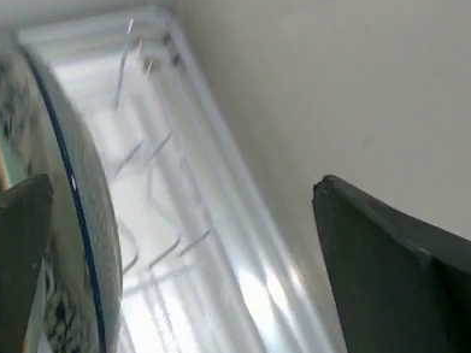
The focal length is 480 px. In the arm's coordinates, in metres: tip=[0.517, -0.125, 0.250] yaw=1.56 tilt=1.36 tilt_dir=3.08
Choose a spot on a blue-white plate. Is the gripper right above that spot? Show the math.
Blue-white plate: at (83, 231)
Spot straight below the gripper: (112, 299)
Error right in the picture ~ -0.028 m
Error up in the picture ~ 0.000 m
Picture right, in the arm's axes = (cos(yaw), sin(yaw)) = (cos(1.56), sin(1.56)) = (0.011, 1.000)
Picture up, in the arm's axes = (-sin(yaw), cos(yaw)) = (-1.000, 0.011)
Move = error right * picture right + error up * picture up = -0.028 * (0.011, 1.000) + 0.000 * (-1.000, 0.011) = (0.000, -0.028) m
New position = tip + move = (0.517, -0.125) + (0.000, -0.028) = (0.517, -0.153) m
Length of the move = sqrt(0.000**2 + (-0.028)**2) = 0.028 m
Lined up (within 0.02 m)? 0.028 >= 0.02, so no
